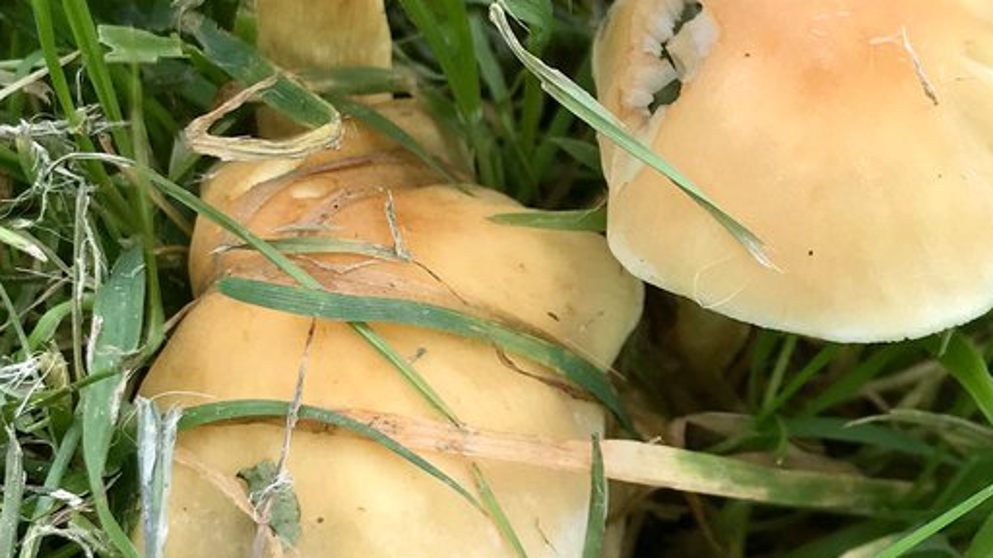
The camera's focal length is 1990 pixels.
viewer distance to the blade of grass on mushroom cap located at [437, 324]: 167 millimetres.
